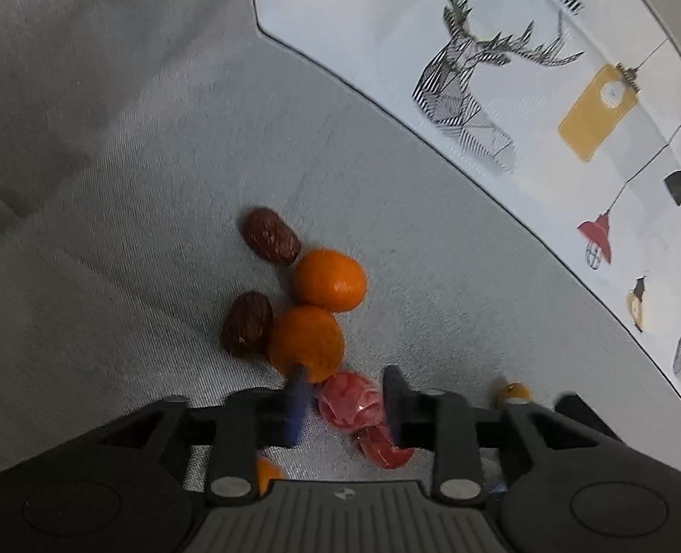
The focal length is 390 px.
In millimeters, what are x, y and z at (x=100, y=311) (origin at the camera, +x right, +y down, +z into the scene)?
(-113, 16, 158)

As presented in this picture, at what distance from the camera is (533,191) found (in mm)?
353

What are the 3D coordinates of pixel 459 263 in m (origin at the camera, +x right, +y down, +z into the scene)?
(0.089, -0.010, 0.281)

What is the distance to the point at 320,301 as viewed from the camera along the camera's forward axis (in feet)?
0.623

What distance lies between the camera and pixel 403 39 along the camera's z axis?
29.9 centimetres

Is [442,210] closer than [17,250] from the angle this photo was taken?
No

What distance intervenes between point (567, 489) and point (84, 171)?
228 mm

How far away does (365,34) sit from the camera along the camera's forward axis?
288mm

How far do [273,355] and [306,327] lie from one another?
21 millimetres

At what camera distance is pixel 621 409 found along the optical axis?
1.183 ft

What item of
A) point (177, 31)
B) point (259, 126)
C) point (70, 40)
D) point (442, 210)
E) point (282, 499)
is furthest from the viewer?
point (442, 210)

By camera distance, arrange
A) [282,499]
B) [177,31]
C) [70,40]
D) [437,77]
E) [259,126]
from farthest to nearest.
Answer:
[437,77]
[259,126]
[177,31]
[70,40]
[282,499]

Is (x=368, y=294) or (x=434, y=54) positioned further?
(x=434, y=54)

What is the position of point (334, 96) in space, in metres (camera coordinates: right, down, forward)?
(-0.005, -0.131, 0.262)

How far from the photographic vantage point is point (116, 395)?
0.499ft

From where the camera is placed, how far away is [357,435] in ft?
0.675

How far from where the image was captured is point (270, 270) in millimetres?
207

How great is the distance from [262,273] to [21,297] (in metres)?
0.128

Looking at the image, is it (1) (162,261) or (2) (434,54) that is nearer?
(1) (162,261)

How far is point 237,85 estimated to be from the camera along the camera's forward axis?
224mm

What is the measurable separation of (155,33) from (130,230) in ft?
0.353

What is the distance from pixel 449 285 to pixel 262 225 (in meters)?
0.143

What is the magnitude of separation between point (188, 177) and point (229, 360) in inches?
3.93
